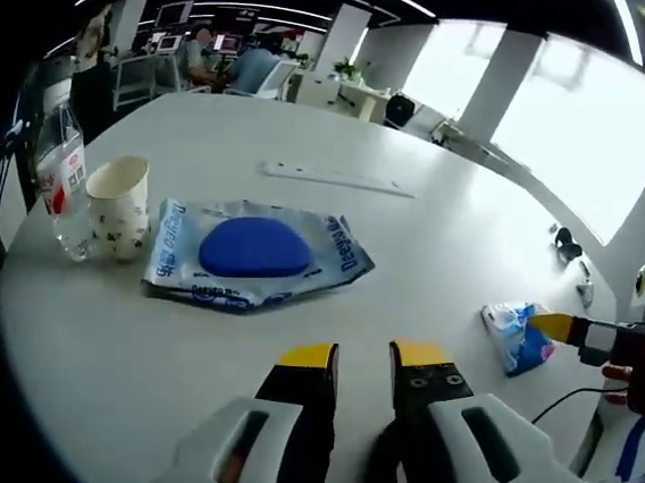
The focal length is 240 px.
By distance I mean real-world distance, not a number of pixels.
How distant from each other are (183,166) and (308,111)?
0.57m

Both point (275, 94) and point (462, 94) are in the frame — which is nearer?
point (275, 94)

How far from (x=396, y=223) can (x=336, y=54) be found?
211.68 inches

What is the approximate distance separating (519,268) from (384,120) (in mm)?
2311

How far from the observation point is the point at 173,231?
8.11 inches

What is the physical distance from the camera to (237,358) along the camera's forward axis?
0.16m

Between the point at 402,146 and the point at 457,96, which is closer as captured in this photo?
the point at 402,146

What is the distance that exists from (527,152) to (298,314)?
2.81 m

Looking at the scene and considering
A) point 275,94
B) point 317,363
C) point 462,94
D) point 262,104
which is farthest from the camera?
point 462,94

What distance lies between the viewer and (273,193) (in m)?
0.33

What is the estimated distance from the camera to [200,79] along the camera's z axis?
147.5cm

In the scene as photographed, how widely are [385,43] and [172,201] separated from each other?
6.05 meters

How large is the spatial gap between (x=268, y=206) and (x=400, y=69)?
493.8 centimetres

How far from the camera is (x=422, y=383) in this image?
0.06 metres

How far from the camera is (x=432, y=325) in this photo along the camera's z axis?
0.747ft

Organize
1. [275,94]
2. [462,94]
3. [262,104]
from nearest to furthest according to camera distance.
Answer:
1. [262,104]
2. [275,94]
3. [462,94]

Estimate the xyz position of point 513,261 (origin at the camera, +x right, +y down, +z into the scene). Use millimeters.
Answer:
(406, 44, 395)

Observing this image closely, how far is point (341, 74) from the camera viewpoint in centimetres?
282.2

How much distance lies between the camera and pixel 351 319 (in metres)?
0.21

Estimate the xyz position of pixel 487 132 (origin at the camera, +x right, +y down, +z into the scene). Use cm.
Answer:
(189.5, -131.8, 212.6)

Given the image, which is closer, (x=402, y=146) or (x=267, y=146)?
(x=267, y=146)

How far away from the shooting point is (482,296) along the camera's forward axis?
0.28 metres

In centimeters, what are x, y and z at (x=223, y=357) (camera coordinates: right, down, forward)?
(-7.8, 8.7, 15.7)
